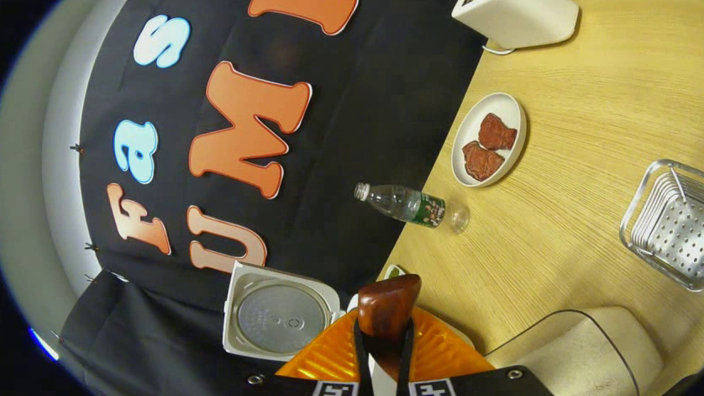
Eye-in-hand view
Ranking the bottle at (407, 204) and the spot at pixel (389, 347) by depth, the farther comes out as the bottle at (407, 204).
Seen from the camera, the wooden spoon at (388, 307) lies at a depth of 9.5cm.
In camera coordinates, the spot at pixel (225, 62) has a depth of 58.8cm.
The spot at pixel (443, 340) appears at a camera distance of 8.7cm.
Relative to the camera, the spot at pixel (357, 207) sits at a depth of 79.6cm.
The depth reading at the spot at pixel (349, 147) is 71.6cm.
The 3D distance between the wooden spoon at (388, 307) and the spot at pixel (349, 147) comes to 65.4cm.
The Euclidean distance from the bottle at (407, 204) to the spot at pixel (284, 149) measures 41.9cm.
